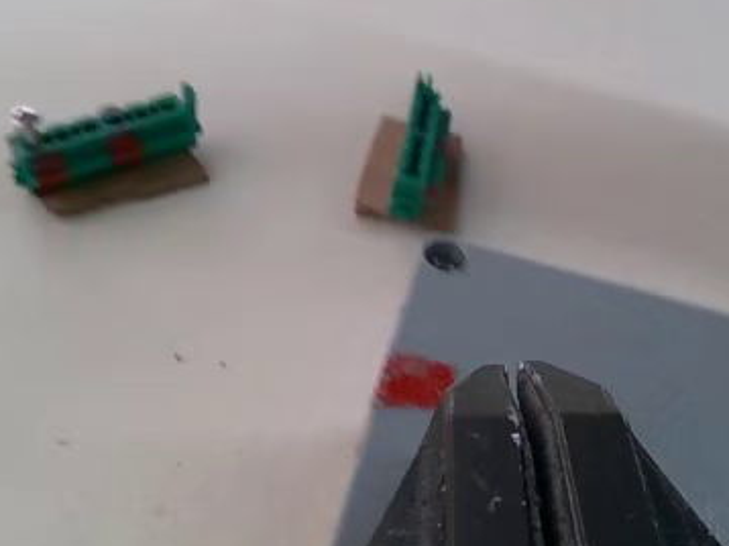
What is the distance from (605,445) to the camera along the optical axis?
72 mm

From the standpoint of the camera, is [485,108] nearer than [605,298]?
No

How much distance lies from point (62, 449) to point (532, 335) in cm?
10.1

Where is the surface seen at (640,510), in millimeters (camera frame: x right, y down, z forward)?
(23, 20, 64)

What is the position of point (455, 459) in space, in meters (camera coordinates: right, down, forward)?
(0.008, 0.016, 0.070)

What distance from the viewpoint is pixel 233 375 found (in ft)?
0.613

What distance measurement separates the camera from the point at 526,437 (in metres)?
0.077

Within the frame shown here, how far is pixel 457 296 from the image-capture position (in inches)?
5.47

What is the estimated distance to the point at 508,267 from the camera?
14.5 cm

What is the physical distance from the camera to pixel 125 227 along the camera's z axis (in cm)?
21.5

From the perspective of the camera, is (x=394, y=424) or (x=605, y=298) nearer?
(x=394, y=424)

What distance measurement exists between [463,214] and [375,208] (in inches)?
1.08

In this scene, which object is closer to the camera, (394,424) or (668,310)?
(394,424)

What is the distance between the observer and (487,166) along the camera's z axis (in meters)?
0.252

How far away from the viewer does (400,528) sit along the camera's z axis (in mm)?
67

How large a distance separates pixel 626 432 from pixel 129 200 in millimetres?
174
